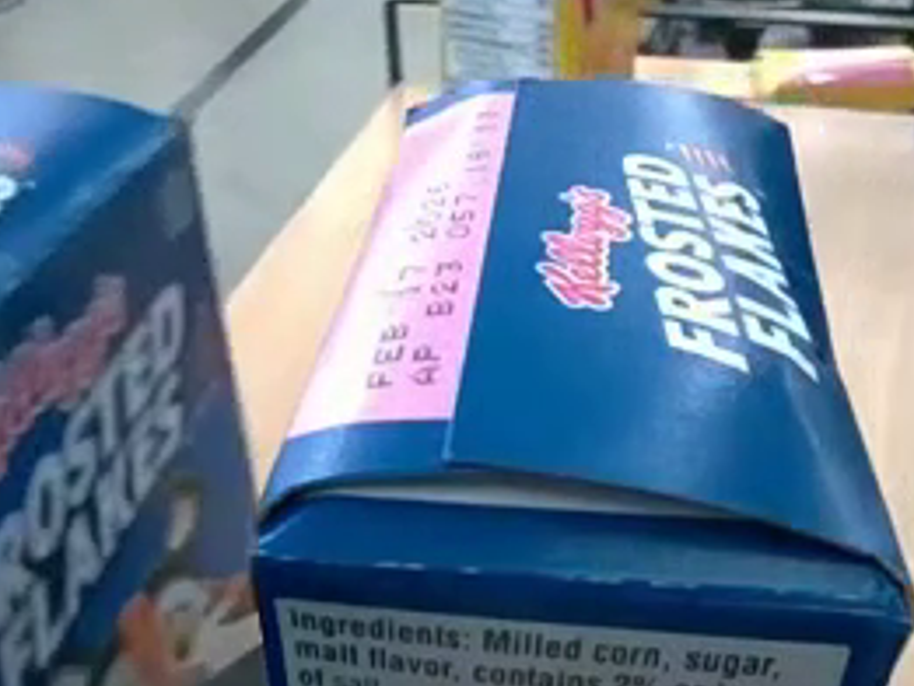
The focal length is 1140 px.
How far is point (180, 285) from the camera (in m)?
0.142
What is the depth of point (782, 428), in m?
0.075
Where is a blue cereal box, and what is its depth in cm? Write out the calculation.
Pixel: (586, 586)
Edges: (260, 598), (908, 598)
Size in the image = 908 - 260 = 648 px
True size ≈ 4.1 cm
Depth = focal length · true size / size in the image = 1140 · 4.1 / 648 = 7.2 cm
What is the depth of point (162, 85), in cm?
313.9
